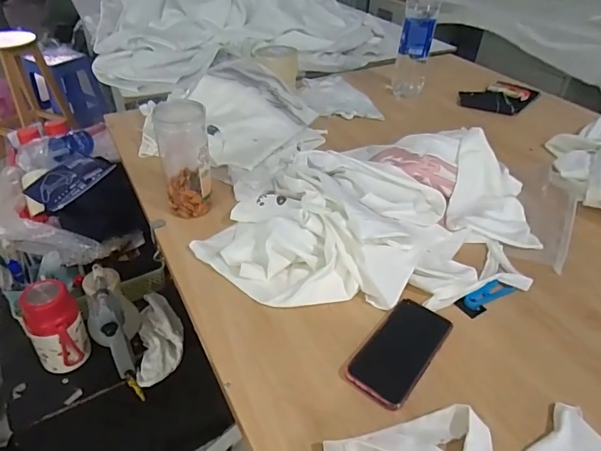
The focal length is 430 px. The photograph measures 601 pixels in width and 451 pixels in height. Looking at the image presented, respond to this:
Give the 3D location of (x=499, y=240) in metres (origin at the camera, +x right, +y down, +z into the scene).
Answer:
(0.335, 0.025, 0.742)

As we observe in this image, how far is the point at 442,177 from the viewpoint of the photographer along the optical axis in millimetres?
807

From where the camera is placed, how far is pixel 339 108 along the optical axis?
1.144 m

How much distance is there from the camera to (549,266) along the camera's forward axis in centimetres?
71.8

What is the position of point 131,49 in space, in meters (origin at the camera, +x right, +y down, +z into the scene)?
(-0.533, -0.555, 1.335)

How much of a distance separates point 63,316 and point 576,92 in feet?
7.603

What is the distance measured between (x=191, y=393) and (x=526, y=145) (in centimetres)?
108.6

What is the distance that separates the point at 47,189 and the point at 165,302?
1.365ft

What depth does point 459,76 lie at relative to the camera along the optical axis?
136.8 cm

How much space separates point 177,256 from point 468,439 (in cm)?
47.5

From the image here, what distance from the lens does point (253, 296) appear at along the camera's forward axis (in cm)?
63.1

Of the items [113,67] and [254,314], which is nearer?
[254,314]

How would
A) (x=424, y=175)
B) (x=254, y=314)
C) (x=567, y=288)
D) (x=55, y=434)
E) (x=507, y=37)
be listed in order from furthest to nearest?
(x=507, y=37) → (x=55, y=434) → (x=424, y=175) → (x=567, y=288) → (x=254, y=314)

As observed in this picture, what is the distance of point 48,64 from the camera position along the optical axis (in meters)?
2.158

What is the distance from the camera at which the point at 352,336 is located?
1.933 ft

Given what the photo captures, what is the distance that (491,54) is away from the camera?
2.366m

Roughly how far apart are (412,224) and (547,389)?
0.966 ft

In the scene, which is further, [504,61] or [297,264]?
[504,61]

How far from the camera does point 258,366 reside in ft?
1.793

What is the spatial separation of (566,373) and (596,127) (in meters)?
0.729

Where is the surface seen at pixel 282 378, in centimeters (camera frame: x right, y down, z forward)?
(-2.3, 19.1, 53.7)

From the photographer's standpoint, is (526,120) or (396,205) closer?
(396,205)

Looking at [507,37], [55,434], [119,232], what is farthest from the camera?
[507,37]
